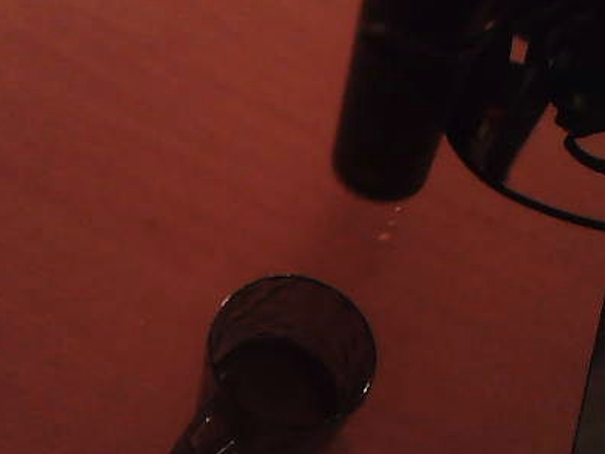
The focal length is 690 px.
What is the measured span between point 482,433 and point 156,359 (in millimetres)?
201

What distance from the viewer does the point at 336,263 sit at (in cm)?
47.0

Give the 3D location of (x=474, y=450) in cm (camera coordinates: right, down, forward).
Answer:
(10.4, 13.5, 40.7)

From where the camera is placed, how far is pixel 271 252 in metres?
0.464

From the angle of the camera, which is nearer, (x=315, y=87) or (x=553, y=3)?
(x=553, y=3)

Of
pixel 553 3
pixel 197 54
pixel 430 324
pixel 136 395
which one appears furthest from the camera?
pixel 197 54

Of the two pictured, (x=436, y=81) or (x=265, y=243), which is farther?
(x=265, y=243)

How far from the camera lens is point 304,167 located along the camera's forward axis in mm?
517

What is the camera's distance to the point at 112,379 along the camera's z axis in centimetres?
39.1

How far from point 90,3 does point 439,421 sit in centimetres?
41.7

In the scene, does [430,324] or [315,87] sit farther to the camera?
[315,87]

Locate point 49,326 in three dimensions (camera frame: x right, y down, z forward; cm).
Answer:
(-14.3, 5.7, 40.2)

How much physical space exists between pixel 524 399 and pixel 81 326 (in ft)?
0.908

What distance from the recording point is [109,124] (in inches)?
19.77

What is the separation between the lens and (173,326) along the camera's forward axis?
0.418m

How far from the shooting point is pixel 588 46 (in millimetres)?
308

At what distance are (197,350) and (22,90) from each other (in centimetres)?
23.2

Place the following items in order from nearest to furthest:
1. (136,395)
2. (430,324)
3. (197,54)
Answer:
1. (136,395)
2. (430,324)
3. (197,54)

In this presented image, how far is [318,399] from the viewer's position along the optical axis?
36.8cm

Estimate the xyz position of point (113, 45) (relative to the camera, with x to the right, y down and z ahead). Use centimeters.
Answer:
(-14.3, -13.8, 55.1)

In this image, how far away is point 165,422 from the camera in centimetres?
38.2

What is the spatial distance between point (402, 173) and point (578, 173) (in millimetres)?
253

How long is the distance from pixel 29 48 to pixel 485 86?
0.352 meters
